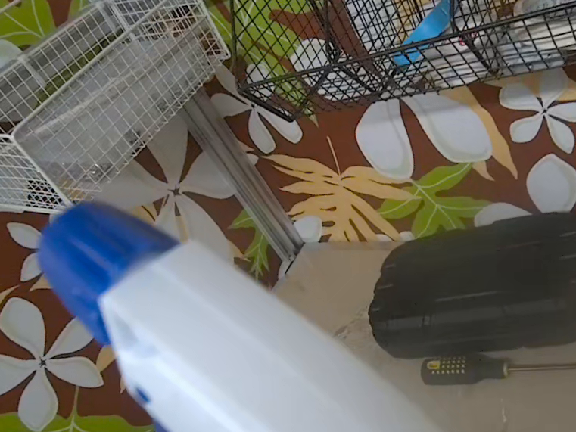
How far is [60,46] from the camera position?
0.68m

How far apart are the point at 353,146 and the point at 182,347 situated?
66.8 cm

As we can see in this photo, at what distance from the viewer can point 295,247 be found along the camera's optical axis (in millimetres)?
919

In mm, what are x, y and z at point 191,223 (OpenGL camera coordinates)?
(-135, -16, -812)

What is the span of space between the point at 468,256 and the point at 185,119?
46.3 centimetres

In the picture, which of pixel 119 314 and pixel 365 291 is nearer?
pixel 119 314

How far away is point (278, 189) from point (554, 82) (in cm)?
47.4

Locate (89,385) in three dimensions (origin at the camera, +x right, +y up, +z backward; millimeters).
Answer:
(-243, -205, -690)

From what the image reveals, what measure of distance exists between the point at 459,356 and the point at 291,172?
1.341 ft

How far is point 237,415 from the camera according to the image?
5.5 centimetres

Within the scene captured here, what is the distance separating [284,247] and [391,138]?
0.32m

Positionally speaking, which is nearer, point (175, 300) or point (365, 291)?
point (175, 300)

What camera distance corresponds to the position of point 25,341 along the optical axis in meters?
0.65

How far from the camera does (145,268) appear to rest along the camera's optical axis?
6.6 cm

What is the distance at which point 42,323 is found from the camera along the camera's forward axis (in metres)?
0.66

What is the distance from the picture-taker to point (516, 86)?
524 millimetres

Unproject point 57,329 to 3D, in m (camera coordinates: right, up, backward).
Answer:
(-0.267, -0.133, -0.670)

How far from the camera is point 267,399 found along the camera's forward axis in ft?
0.18

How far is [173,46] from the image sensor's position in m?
0.61

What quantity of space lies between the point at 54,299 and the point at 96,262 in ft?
2.15
